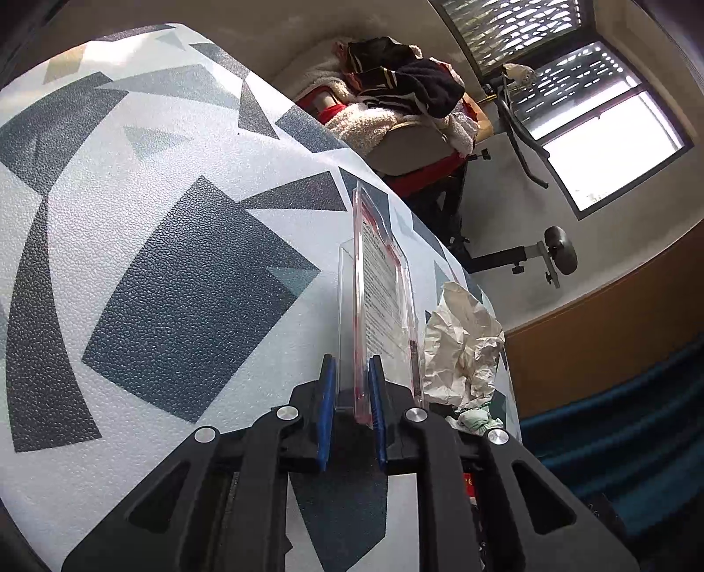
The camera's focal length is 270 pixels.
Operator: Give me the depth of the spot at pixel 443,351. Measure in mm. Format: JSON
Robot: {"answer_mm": 225}
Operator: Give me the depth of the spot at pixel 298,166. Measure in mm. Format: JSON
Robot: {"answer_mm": 258}
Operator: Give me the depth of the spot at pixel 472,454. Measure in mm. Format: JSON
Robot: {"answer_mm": 65}
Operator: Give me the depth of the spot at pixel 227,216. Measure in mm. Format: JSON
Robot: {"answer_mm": 166}
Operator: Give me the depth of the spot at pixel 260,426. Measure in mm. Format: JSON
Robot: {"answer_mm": 72}
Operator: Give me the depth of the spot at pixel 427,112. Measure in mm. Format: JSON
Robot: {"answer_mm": 602}
